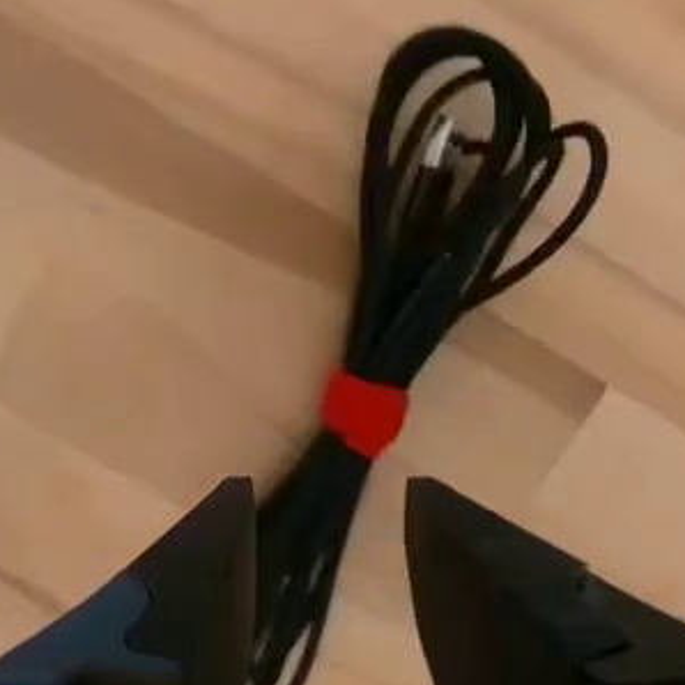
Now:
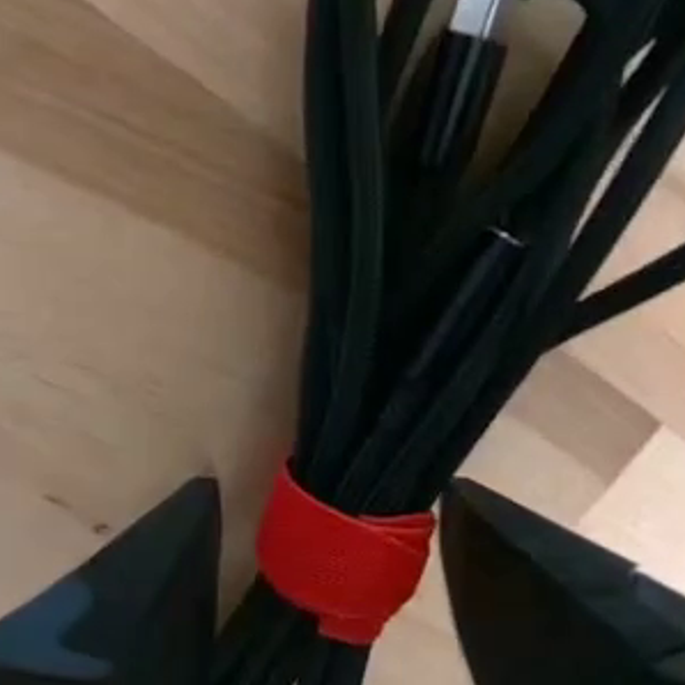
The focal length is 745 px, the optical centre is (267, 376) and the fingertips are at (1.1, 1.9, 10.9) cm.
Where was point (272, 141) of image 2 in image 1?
[342, 224]
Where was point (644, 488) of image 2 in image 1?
[604, 432]
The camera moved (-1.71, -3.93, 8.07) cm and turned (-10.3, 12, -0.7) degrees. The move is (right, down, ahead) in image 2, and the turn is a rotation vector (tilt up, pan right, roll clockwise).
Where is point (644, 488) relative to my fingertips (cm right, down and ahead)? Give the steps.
Same point in image 1: (604, 432)
Lens distortion: small
Corrected for the turn = (604, 432) rotated by (10.3, -12, 0.7) degrees = (430, 301)
Shift in x = 430 - 644 = -214 px
Pixels from centre = 430 - 267 = 163 px
Depth = (focal length * move right - pixels from centre * move ahead) / shift = (745 * (-1.71) - 163 * 8.07) / (-214) = (-1273.95 - 1315.41) / (-214) = -2589.36 / (-214) = 12.1 cm
Right of the camera = (x - centre x) * depth / focal length = (644 - 267) * 12.1 / 745 = 6.1 cm
Down from the camera = (y - centre y) * depth / focal length = (488 - 376) * 12.1 / 745 = 1.8 cm
From the fingertips = (right, down, depth) - fingertips = (6.1, 1.8, 12.1) - (1.1, 1.9, 10.9) = (5.0, -0.1, 1.2) cm
Between the fingers? no
